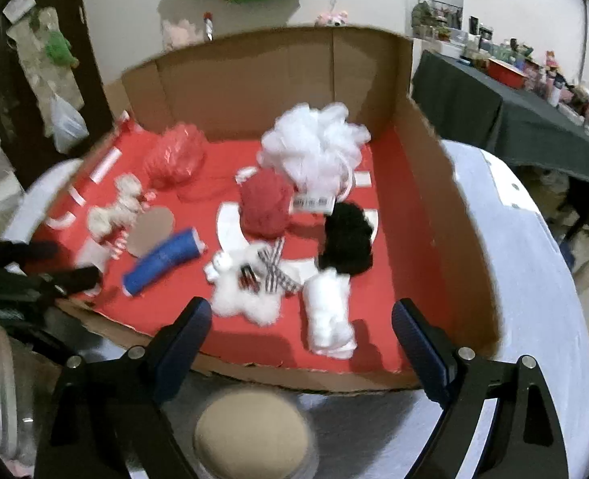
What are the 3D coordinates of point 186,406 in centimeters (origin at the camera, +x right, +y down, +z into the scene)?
(-6.8, 10.4, 12.0)

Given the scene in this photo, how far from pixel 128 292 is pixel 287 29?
28.0 centimetres

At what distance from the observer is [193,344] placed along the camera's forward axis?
0.286 feet

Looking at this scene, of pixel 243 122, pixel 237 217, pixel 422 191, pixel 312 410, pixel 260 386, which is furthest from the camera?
pixel 243 122

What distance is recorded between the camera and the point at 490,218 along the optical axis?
0.628 feet

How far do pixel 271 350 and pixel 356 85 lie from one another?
0.843 ft

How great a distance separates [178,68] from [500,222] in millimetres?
398

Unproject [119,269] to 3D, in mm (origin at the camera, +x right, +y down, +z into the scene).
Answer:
(-159, 29, 184)

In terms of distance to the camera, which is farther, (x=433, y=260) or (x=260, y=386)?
(x=433, y=260)

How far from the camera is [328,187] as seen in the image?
0.197m

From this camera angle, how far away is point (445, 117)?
722 mm

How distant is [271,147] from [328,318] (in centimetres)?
14.4

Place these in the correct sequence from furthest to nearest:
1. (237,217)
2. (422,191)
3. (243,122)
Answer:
(243,122) > (237,217) > (422,191)

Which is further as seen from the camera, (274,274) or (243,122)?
(243,122)

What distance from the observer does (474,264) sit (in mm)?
92

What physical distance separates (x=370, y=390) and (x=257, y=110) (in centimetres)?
29.0

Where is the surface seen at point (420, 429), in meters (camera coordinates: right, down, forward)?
(0.072, 0.112, 0.099)

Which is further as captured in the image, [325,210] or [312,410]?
[325,210]

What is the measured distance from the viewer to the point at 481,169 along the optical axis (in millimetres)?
240

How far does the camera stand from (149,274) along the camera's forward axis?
6.46 inches

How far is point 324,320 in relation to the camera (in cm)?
12.9

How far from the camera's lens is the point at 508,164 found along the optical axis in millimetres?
513

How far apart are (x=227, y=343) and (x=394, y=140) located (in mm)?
245
